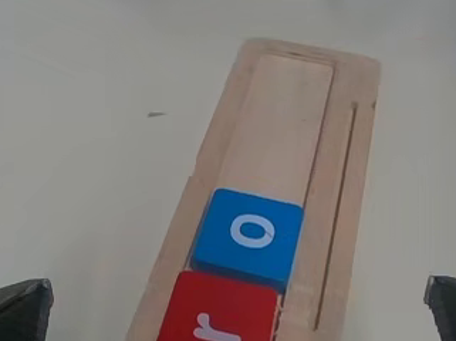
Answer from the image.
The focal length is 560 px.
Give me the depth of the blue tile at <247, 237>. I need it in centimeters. 16.1
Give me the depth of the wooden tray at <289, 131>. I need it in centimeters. 19.7
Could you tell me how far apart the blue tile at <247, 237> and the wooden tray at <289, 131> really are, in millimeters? 55
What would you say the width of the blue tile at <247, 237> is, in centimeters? 2.8
